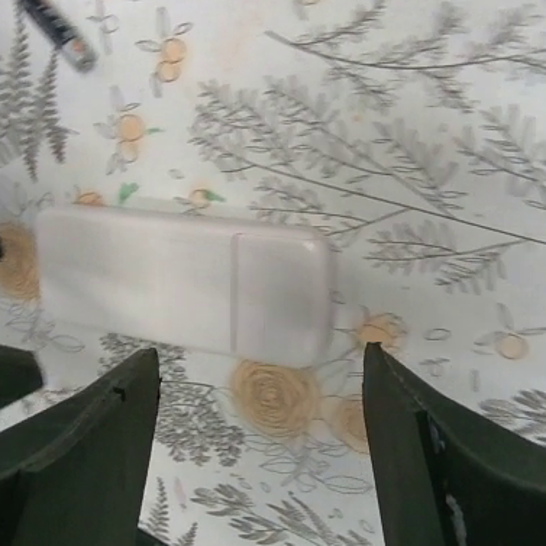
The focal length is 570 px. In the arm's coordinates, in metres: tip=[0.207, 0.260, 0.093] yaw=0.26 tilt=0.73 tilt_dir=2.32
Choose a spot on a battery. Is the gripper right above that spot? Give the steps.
Battery: at (48, 16)
Going straight down, the gripper lands at: (341, 296)
Error right in the picture ≈ -0.125 m
Error up in the picture ≈ 0.108 m
Picture right, in the arm's axes = (cos(yaw), sin(yaw)) = (cos(0.26), sin(0.26)) = (0.966, 0.257)
Picture up, in the arm's axes = (-sin(yaw), cos(yaw)) = (-0.257, 0.966)
Move = error right × picture right + error up × picture up = -0.125 × (0.966, 0.257) + 0.108 × (-0.257, 0.966) = (-0.149, 0.072) m
Goal = tip + move = (0.207, 0.260) + (-0.149, 0.072) = (0.058, 0.332) m
Length of the move = √((-0.149)² + 0.072²) = 0.165 m
Lined up (within 0.02 m)? 0.165 ≥ 0.02, so no
